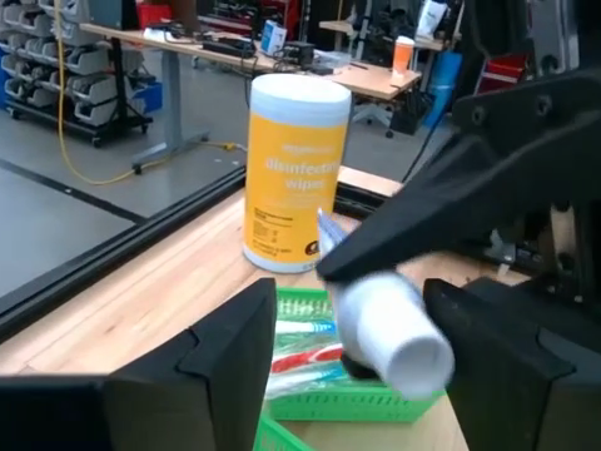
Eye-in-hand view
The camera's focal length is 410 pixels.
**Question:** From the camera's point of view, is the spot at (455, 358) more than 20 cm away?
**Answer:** no

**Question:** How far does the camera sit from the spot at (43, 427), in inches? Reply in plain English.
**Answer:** Looking through the camera, the spot at (43, 427) is about 1.4 in away.

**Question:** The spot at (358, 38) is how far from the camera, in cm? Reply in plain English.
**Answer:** Looking through the camera, the spot at (358, 38) is about 322.1 cm away.

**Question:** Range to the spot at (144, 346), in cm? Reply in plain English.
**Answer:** Along the camera's viewing axis, the spot at (144, 346) is 38.1 cm out.

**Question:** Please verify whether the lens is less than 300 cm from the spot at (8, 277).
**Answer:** yes

